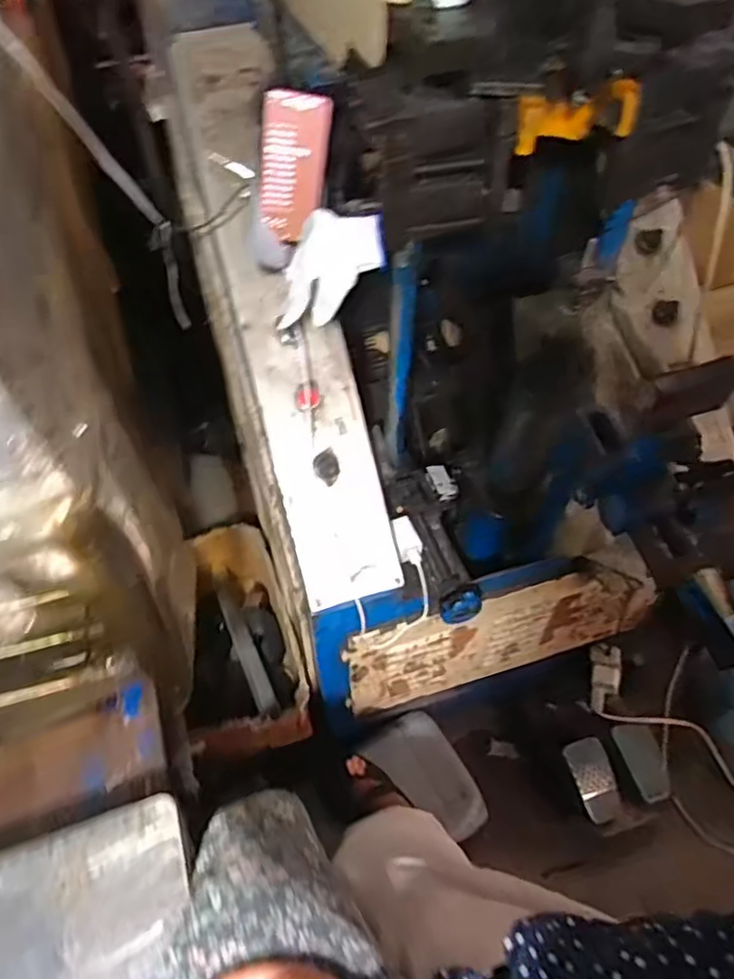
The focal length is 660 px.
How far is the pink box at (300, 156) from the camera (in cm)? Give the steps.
Edges: (299, 91), (286, 243)
Physical size ≈ 17.0 cm
Apparent size = √((299 - 286)² + (243 - 91)²) = 153 px
Depth = focal length · physical size / apparent size = 660 · 17.0 / 153 = 73.3 cm
